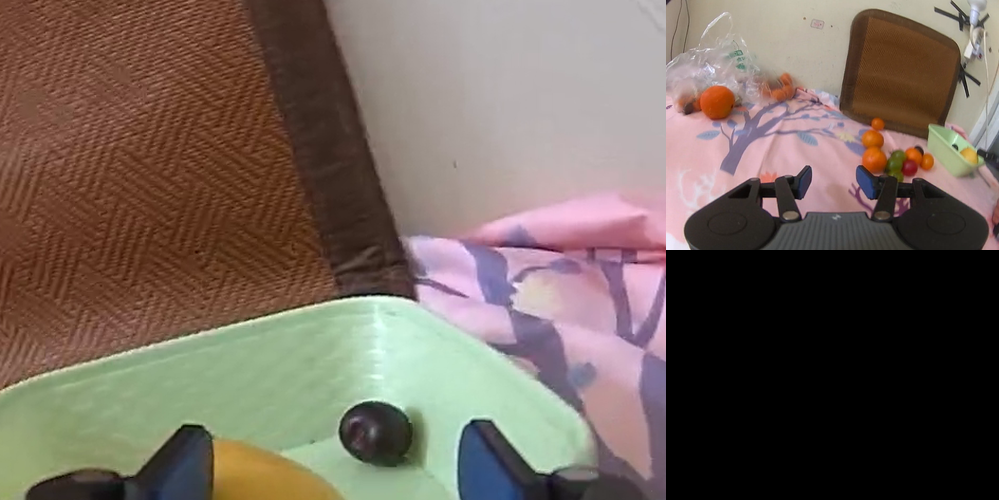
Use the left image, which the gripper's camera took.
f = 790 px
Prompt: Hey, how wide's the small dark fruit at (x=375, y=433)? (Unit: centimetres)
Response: That'd be about 2.8 centimetres.

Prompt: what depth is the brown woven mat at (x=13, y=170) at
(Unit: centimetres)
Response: Estimated at 36.9 centimetres.

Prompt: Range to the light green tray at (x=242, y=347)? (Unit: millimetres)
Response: Around 304 millimetres.

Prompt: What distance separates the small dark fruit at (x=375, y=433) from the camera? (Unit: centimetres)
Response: The depth is 27.0 centimetres.

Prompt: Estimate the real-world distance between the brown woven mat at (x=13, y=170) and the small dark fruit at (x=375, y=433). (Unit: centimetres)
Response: About 22.6 centimetres apart.

